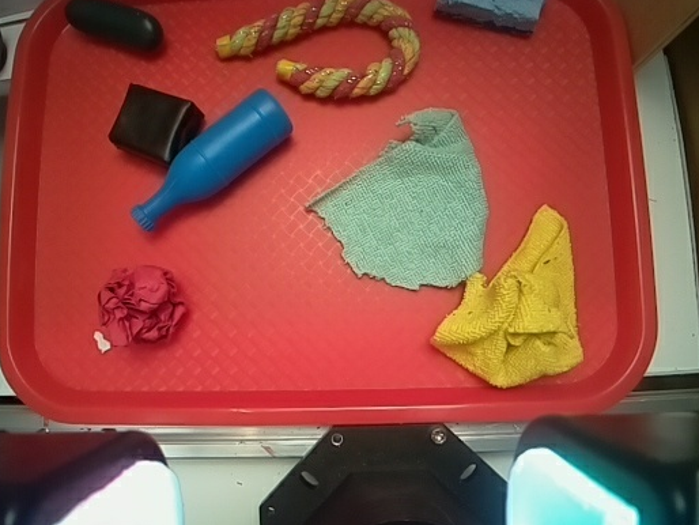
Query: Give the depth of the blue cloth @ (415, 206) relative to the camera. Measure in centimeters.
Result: It's about 27.1 cm away.
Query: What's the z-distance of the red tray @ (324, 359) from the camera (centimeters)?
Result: Roughly 27.6 cm.
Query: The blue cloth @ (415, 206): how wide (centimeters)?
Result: It measures about 10.1 cm.
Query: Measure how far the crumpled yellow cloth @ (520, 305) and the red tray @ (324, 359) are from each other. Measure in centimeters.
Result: Roughly 11.7 cm.
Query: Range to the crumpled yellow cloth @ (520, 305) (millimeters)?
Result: Roughly 244 mm.
